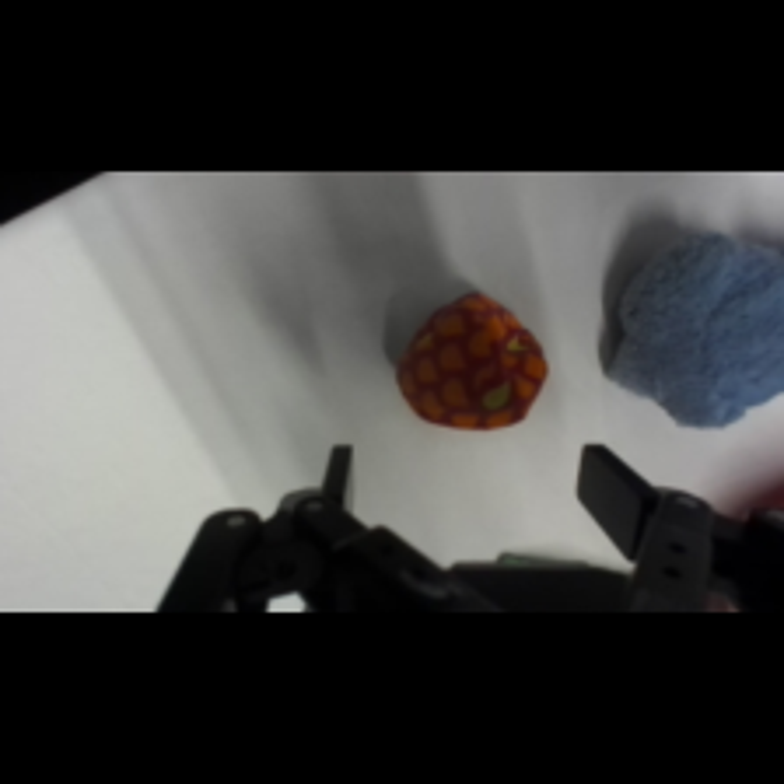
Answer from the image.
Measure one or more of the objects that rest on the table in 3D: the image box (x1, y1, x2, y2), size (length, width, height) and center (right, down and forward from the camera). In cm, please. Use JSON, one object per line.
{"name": "orange patterned bean bag", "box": [399, 294, 550, 430], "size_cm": [5.5, 5.0, 6.1], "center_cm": [3.3, -1.4, 19.1]}

